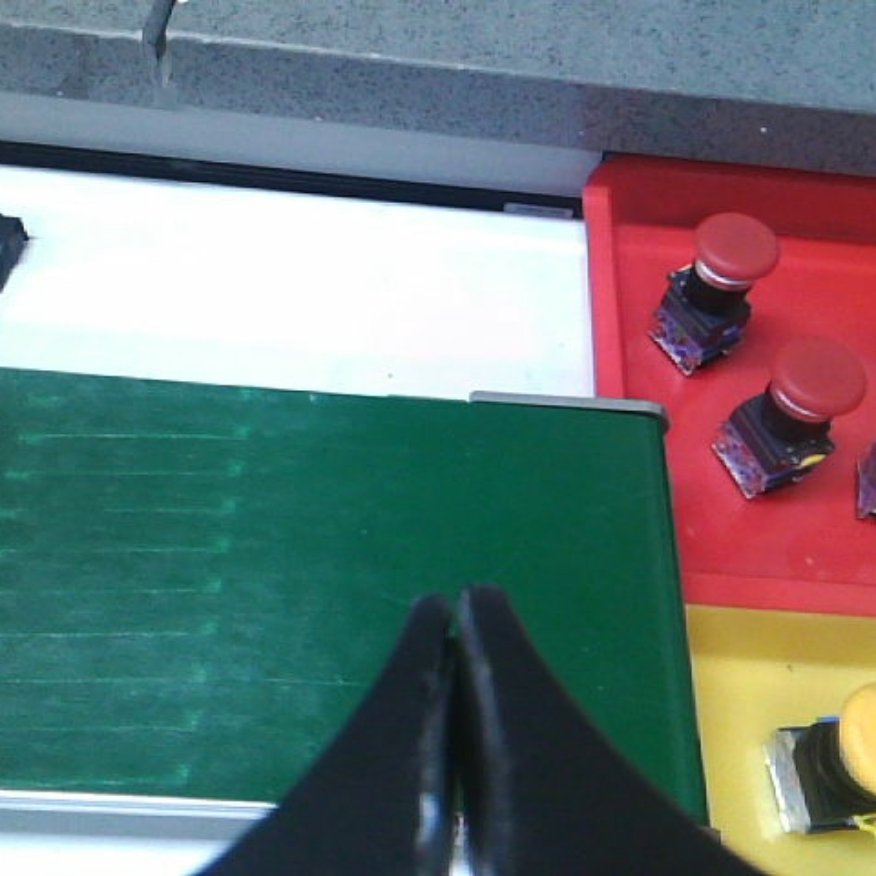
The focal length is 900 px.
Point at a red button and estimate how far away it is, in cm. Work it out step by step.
Pixel: (816, 375)
Opposite edges: (772, 380), (865, 380)
Size in the image = 865 − 772 = 93 px
Real size ≈ 3.6 cm
Depth = focal length × real size / size in the image = 900 × 3.6 / 93 = 34.8 cm
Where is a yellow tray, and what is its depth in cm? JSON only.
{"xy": [772, 670], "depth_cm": 37.1}
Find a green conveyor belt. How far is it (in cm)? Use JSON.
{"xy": [145, 584], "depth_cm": 29.9}
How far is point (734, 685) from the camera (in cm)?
36.7
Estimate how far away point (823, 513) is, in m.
0.411
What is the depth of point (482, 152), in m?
0.476
